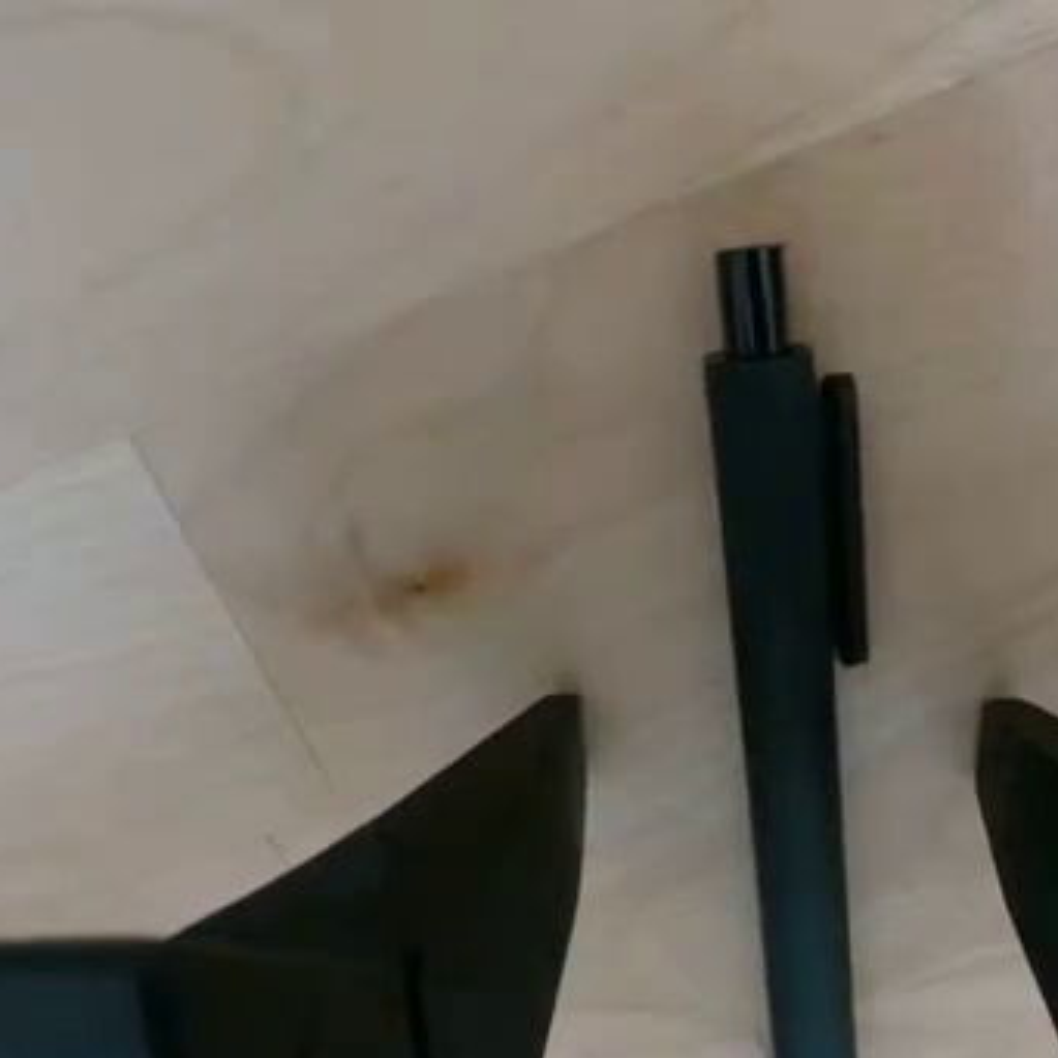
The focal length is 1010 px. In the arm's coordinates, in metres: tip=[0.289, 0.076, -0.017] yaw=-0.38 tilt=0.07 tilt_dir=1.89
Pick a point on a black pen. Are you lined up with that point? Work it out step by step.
Black pen: at (777, 622)
Where the gripper would land: (779, 734)
Gap right in the picture ≈ -0.001 m
Gap up in the picture ≈ 0.016 m
Picture right, in the arm's axes = (cos(yaw), sin(yaw)) = (cos(-0.38), sin(-0.38)) = (0.929, -0.371)
Picture up, in the arm's axes = (-sin(yaw), cos(yaw)) = (0.371, 0.929)
Move = gap right × picture right + gap up × picture up = -0.001 × (0.929, -0.371) + 0.016 × (0.371, 0.929) = (0.005, 0.015) m
New position = tip + move = (0.289, 0.076) + (0.005, 0.015) = (0.294, 0.091) m
Distance to move = √(0.005² + 0.015²) = 0.016 m
Lined up (within 0.02 m)? 0.016 < 0.02, so yes
